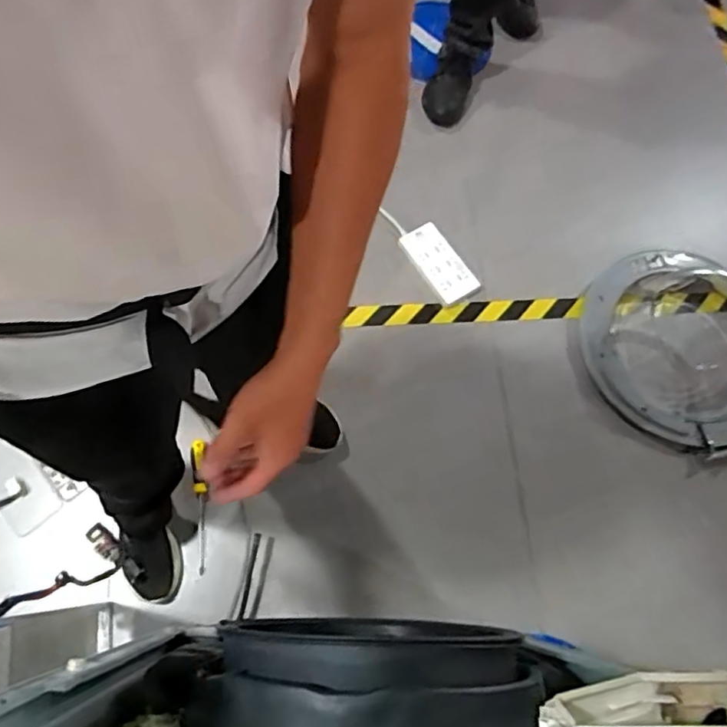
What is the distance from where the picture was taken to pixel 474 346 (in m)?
1.353

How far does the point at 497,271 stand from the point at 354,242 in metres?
1.066

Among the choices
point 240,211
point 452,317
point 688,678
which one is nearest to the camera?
point 240,211

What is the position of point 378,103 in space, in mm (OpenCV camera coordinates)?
(7, -159, 365)

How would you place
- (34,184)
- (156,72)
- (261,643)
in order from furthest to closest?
(261,643), (34,184), (156,72)

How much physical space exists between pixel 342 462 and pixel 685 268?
907 millimetres

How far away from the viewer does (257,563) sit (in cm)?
115.0

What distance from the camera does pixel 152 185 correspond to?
270 millimetres

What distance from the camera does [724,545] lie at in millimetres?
1225

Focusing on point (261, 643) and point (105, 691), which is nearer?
point (261, 643)

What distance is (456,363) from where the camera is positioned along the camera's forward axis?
134.1cm

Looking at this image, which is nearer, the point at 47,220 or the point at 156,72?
the point at 156,72

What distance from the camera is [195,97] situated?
23.1cm

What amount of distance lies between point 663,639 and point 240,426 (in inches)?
39.64

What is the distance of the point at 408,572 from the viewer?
1196 mm

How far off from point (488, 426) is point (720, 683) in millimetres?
819

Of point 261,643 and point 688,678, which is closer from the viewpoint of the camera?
point 688,678

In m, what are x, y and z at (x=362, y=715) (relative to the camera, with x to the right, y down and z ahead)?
(-0.005, 0.299, 0.544)

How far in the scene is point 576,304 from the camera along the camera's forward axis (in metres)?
1.386

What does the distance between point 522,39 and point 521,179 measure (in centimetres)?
41.5

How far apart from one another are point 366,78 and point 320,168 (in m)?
0.062

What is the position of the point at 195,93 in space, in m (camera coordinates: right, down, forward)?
(-0.067, -0.106, 0.229)

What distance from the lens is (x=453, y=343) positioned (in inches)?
53.54
